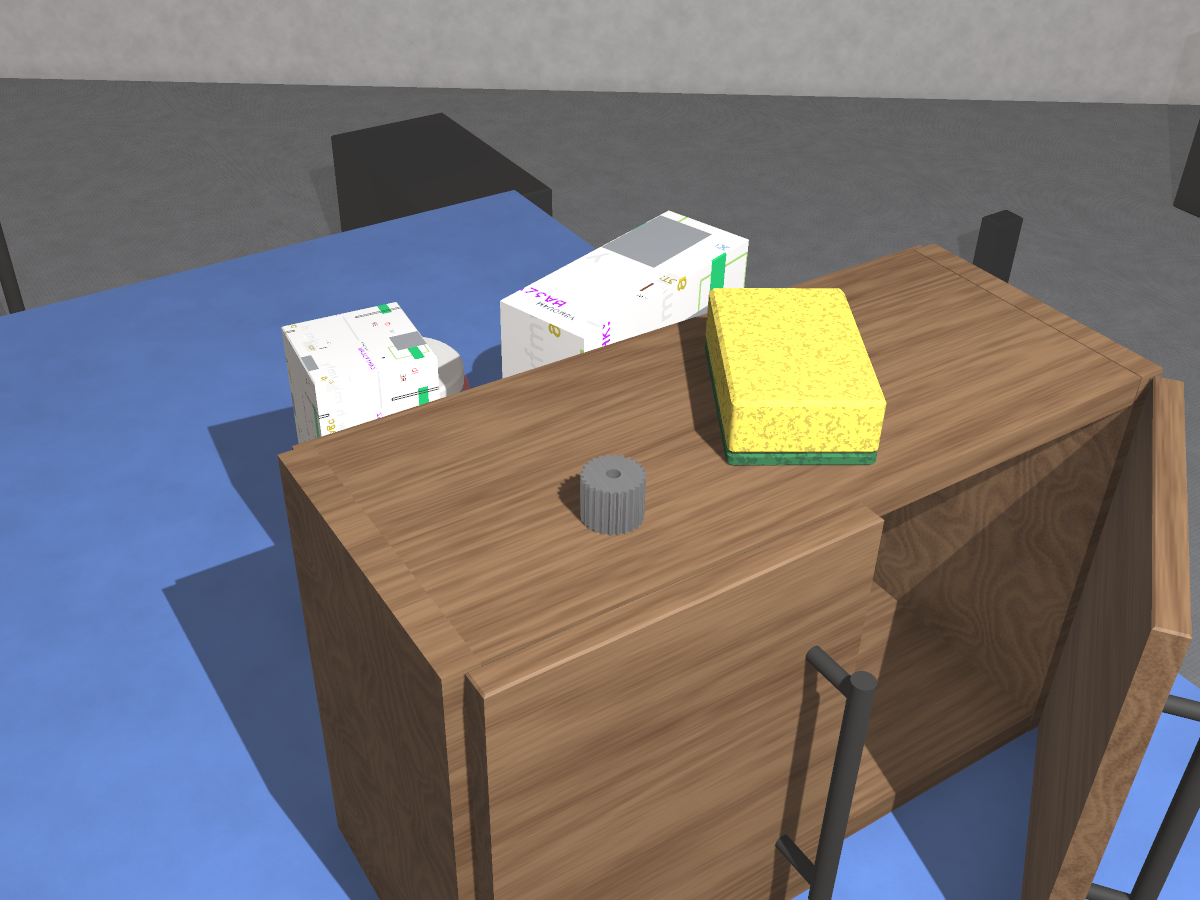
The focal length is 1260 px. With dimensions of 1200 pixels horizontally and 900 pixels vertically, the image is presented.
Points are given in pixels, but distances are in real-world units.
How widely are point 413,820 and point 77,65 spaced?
3.98 metres

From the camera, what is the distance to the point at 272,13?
3838 millimetres

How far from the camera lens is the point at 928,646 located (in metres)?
0.79

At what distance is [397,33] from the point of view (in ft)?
12.70

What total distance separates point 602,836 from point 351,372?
0.974 feet

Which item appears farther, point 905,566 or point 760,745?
point 905,566

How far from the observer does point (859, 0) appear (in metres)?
3.79

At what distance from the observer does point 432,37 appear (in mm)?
3876

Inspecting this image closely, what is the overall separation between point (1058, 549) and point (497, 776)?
14.66 inches

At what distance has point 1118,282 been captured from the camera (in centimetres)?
300.5

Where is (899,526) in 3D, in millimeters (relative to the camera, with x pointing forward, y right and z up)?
(797, 189, -48)

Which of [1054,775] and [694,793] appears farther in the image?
[1054,775]

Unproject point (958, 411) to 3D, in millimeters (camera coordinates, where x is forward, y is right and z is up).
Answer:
(580, 165, 18)

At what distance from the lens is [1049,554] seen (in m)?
0.69

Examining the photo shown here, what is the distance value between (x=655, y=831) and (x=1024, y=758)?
29.8cm

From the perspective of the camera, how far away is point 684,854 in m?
0.57

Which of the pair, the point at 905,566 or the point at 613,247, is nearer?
the point at 613,247

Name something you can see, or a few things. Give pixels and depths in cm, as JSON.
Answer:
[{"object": "sponge", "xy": [791, 378], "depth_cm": 53.9}]
